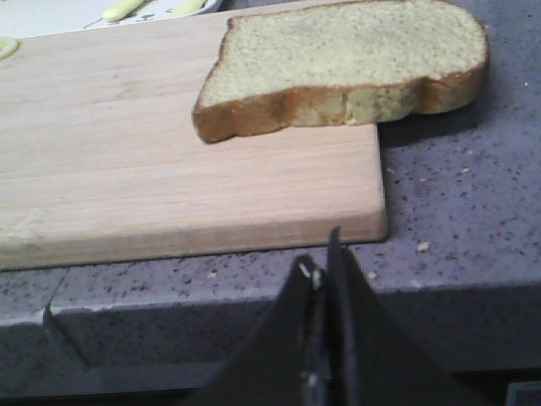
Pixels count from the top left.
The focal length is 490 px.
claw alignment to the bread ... Right by 1.0 cm; up by 3.1 cm.
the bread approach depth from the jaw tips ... 14.7 cm.
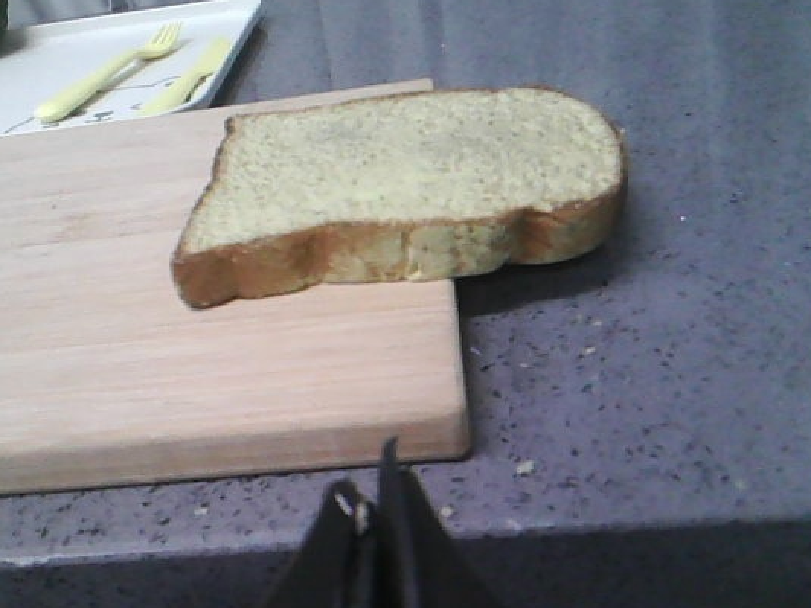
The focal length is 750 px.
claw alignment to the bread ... Right by 1.0 cm; up by 3.1 cm.
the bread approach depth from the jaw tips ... 14.6 cm.
